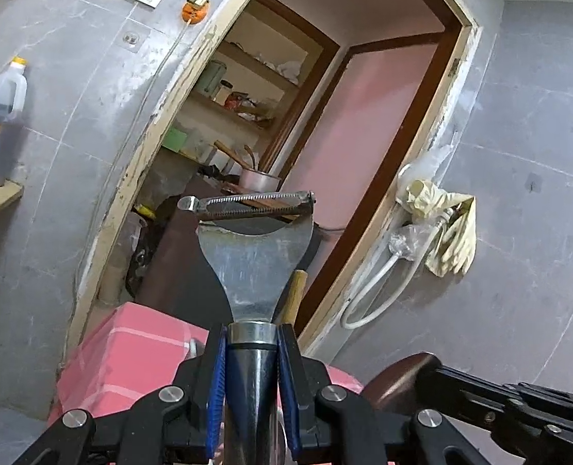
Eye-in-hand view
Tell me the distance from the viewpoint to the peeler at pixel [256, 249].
Roughly 139 mm.

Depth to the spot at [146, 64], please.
The depth is 542 mm.

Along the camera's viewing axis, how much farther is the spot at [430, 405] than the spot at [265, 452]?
Estimated 33 mm.

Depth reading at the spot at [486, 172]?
Roughly 857 mm.

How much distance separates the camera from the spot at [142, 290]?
About 1555 mm.

